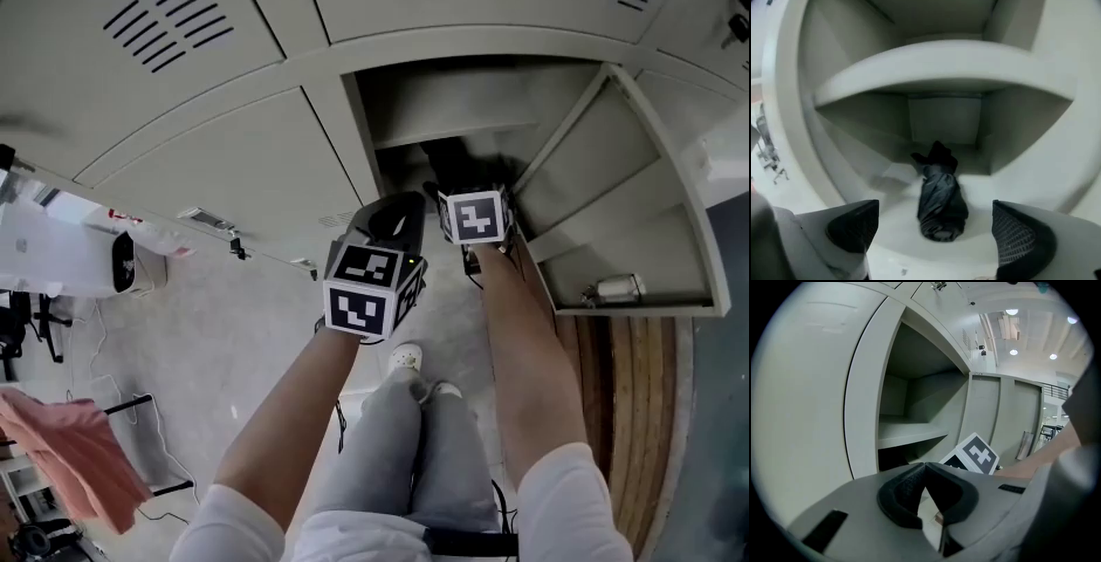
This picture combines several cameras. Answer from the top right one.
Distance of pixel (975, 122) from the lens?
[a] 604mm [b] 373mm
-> b
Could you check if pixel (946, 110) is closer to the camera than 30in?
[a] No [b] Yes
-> b
